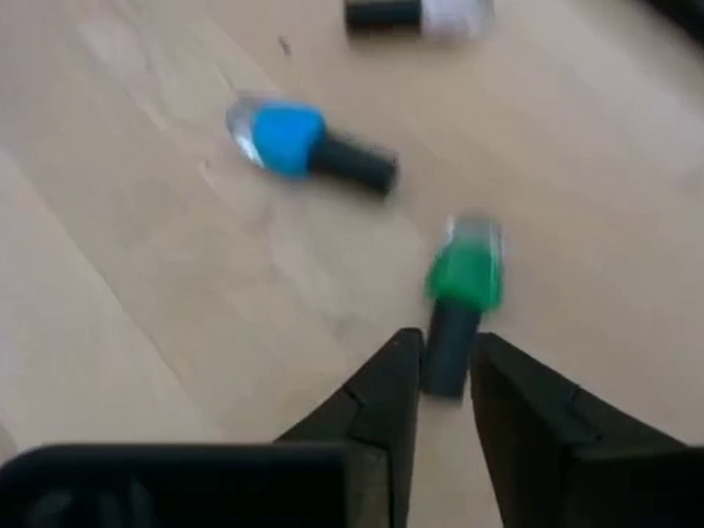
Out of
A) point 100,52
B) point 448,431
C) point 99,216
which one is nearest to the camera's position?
point 448,431

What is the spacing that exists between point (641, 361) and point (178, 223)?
0.171 meters

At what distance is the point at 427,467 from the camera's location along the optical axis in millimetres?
147

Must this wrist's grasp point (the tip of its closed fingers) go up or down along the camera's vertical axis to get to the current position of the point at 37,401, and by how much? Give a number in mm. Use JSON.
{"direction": "down", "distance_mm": 23}

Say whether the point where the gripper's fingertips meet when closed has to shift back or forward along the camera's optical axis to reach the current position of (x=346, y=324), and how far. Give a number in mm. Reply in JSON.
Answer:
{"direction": "forward", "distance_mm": 55}

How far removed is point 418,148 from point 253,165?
0.064 metres

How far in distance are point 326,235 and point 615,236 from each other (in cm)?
11.0

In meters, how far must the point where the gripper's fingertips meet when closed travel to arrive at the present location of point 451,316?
0.045

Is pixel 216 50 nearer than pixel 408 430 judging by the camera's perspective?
No

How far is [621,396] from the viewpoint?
0.152 meters

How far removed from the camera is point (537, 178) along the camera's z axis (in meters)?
0.182

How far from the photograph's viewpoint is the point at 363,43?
205 mm

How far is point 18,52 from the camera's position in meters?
0.203

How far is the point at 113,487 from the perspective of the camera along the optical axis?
0.122ft

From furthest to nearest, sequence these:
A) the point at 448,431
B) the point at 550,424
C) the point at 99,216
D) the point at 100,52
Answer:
1. the point at 100,52
2. the point at 99,216
3. the point at 448,431
4. the point at 550,424

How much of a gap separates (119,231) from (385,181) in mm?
96

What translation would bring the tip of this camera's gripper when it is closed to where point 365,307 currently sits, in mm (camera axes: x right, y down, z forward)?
(-15, -5, 57)

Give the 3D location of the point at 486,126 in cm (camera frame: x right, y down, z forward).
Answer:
(5.5, -5.6, 19.0)

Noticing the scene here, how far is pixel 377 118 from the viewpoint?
0.192 m

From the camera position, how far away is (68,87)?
197 mm

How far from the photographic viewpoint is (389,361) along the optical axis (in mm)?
85

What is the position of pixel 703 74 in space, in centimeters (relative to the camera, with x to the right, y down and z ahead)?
(15.8, -8.6, 19.9)

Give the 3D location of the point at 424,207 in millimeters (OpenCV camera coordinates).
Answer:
(28, -21, 178)

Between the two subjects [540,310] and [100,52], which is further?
[100,52]

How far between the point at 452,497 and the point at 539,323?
0.213 ft

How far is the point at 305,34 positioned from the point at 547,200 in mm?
124

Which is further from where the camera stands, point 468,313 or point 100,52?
point 100,52
